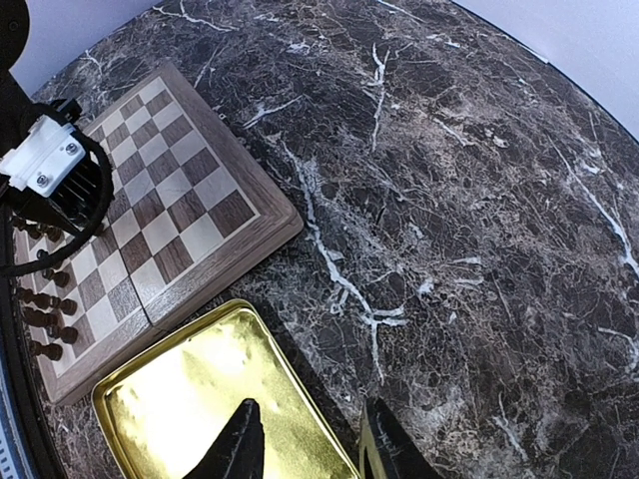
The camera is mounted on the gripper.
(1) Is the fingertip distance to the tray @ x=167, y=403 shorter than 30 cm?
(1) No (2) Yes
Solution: 2
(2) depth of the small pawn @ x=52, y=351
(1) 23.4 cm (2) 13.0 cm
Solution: 1
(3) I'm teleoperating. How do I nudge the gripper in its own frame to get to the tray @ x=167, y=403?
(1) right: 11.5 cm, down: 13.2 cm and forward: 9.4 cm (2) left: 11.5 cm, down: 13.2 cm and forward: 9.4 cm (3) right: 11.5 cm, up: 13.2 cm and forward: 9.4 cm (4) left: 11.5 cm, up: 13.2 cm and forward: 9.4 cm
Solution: 2
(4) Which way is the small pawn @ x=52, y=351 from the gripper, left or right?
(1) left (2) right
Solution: 1
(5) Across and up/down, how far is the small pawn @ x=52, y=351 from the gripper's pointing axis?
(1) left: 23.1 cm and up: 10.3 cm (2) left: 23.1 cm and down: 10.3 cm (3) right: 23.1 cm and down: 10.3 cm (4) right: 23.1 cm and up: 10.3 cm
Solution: 2
